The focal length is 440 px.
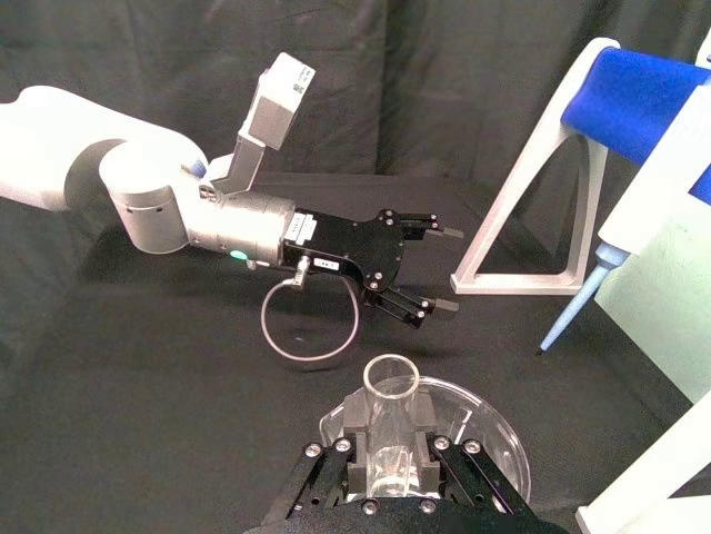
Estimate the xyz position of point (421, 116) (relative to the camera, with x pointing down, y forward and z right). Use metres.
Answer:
(-0.265, 0.764, 0.117)

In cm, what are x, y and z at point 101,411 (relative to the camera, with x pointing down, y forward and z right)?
(11.3, 34.2, -20.0)

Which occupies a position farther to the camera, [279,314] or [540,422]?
[279,314]

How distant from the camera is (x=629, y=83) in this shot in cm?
34.1

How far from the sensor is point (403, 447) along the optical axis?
0.141 metres

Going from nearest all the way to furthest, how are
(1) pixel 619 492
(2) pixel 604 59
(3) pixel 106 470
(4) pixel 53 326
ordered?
(1) pixel 619 492
(3) pixel 106 470
(2) pixel 604 59
(4) pixel 53 326

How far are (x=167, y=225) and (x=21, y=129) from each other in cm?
13.5

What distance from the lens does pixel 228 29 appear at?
2.112 feet

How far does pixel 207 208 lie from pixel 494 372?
11.89 inches

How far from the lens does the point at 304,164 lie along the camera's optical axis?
0.778 m

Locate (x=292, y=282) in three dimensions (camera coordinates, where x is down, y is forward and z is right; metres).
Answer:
(0.011, 0.352, -0.050)

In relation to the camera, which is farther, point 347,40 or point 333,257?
point 347,40

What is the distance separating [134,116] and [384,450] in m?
0.741

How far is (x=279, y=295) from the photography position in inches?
18.89

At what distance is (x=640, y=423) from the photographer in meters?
0.385

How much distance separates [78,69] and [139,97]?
92 millimetres

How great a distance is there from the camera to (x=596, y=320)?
1.647ft

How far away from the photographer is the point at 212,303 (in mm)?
461

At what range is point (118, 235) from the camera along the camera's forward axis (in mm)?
555

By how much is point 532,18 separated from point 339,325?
581mm

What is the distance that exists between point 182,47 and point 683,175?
2.173ft

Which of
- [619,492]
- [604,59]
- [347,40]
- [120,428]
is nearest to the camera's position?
[619,492]

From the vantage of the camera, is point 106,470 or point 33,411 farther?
point 33,411
